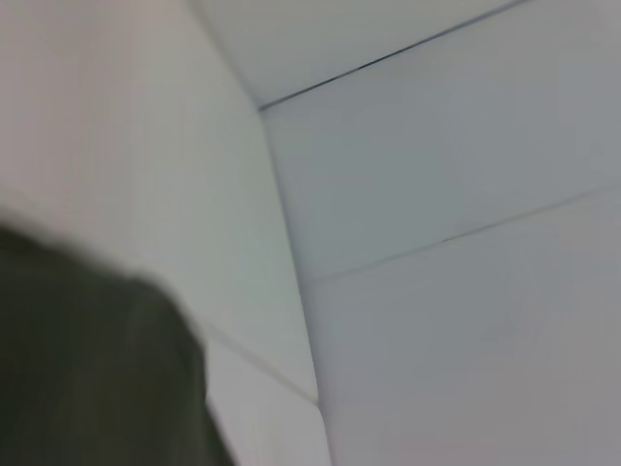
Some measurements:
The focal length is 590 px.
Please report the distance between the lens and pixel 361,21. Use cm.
99.2 cm
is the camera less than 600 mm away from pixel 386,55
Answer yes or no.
no
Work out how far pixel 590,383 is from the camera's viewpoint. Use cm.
75.9 cm
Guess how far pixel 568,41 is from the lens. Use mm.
956 mm
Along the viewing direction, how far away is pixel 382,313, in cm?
89.1 cm
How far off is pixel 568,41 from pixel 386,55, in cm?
29.4 cm
